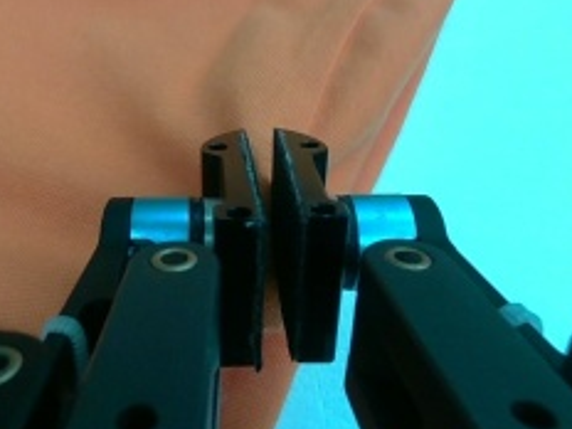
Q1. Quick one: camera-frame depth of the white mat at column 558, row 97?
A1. 0.193 metres.

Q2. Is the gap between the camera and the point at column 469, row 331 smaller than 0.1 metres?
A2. Yes.

